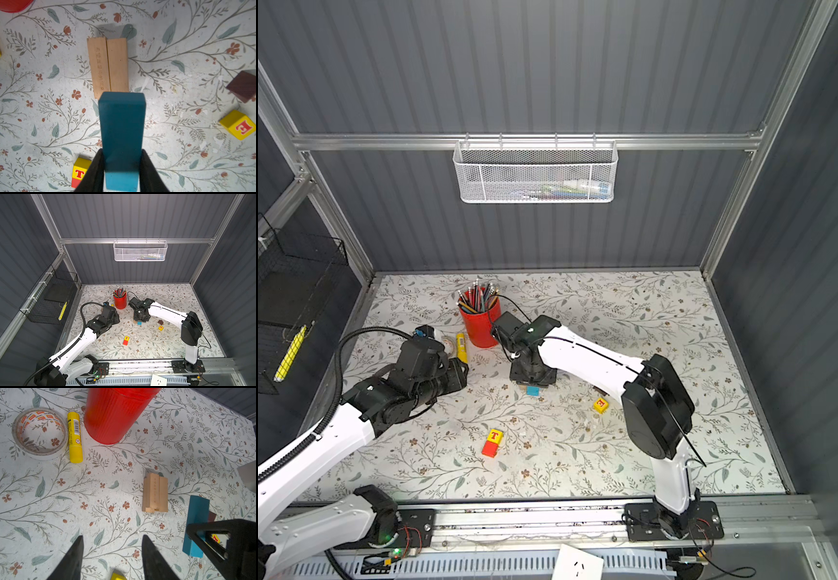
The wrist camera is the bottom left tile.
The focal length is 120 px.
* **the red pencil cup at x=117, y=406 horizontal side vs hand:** right
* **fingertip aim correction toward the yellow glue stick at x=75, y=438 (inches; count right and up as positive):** [-3, +1]
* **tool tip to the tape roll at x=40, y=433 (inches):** 10
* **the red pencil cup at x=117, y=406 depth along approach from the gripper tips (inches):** 6
